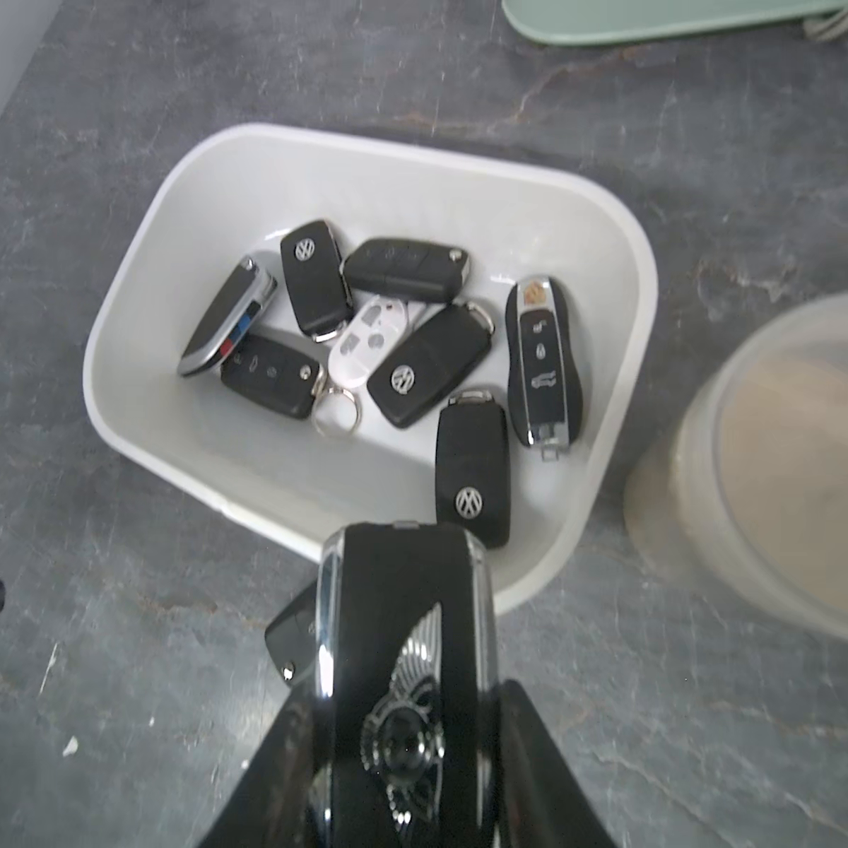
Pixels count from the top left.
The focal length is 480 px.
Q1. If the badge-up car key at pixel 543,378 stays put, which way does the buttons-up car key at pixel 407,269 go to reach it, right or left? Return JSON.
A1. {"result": "right"}

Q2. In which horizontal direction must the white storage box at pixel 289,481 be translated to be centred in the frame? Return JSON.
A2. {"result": "right"}

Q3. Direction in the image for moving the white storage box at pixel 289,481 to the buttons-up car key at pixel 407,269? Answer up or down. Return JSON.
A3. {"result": "up"}

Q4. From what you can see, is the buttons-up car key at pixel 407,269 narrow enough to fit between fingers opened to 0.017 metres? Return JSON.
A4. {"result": false}

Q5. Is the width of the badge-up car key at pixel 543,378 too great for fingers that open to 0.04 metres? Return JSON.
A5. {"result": false}

